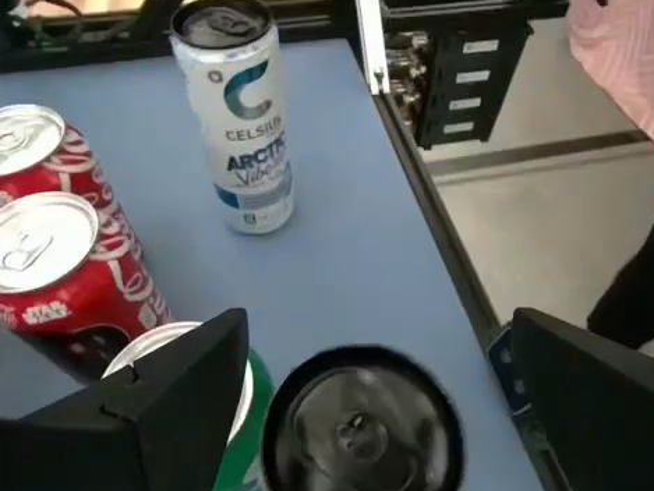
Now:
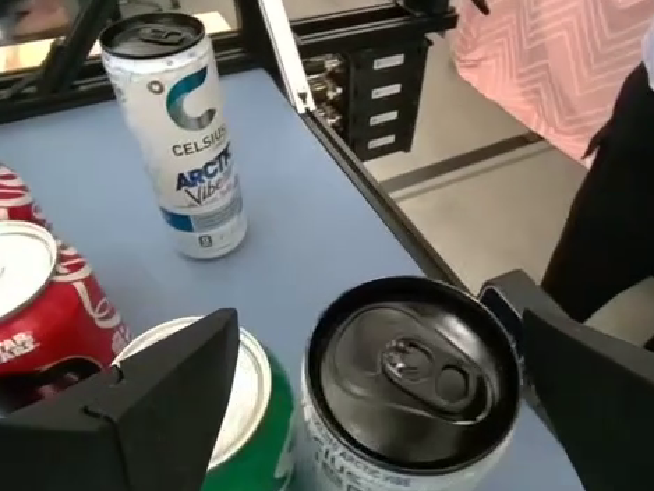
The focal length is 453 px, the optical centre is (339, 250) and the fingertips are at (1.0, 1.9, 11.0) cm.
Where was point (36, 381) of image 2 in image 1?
[69, 339]
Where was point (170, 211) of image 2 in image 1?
[220, 187]
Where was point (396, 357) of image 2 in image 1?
[348, 431]
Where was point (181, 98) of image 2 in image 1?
[239, 88]
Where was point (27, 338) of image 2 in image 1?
[61, 306]
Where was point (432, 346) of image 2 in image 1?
[386, 424]
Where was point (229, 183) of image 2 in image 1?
[278, 169]
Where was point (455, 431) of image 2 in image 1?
out of view
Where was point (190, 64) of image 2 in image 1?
[251, 58]
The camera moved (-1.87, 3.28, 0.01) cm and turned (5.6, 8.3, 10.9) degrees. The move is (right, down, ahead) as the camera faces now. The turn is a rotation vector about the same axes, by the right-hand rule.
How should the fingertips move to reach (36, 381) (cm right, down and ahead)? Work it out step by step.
Match in image 1: (69, 339)
Lens distortion: small
Without the rotation = (69, 339) rotated by (-5.6, -8.3, -10.9) degrees = (-9, 462)
Parallax in y = 462 - 381 = 81 px
Pixels from centre = 462 - 250 = 212 px
Depth = (focal length * move down - pixels from centre * move ahead) / parallax = (453 * 3.28 - 212 * 0.01) / 81 = (1485.84 - 2.12) / 81 = 1483.72 / 81 = 18.3 cm
Right of the camera = (x - centre x) * depth / focal length = (36 - 339) * 18.3 / 453 = -12.2 cm
Down from the camera = (y - centre y) * depth / focal length = (381 - 250) * 18.3 / 453 = 5.3 cm
From the fingertips = (right, down, depth) - fingertips = (-12.2, 5.3, 18.3) - (1.0, 1.9, 11.0) = (-13.2, 3.4, 7.3) cm
Between the fingers? no
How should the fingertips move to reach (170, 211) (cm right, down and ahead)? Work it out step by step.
Match in image 1: (220, 187)
Lens distortion: small
Without the rotation = (220, 187) rotated by (-5.6, -8.3, -10.9) degrees = (142, 260)
Parallax in y = 260 - 211 = 49 px
Pixels from centre = 260 - 250 = 10 px
Depth = (focal length * move down - pixels from centre * move ahead) / parallax = (453 * 3.28 - 10 * 0.01) / 49 = (1485.84 - 0.1) / 49 = 1485.74 / 49 = 30.3 cm
Right of the camera = (x - centre x) * depth / focal length = (170 - 339) * 30.3 / 453 = -11.3 cm
Down from the camera = (y - centre y) * depth / focal length = (211 - 250) * 30.3 / 453 = -2.6 cm
From the fingertips = (right, down, depth) - fingertips = (-11.3, -2.6, 30.3) - (1.0, 1.9, 11.0) = (-12.3, -4.5, 19.3) cm
Between the fingers? no
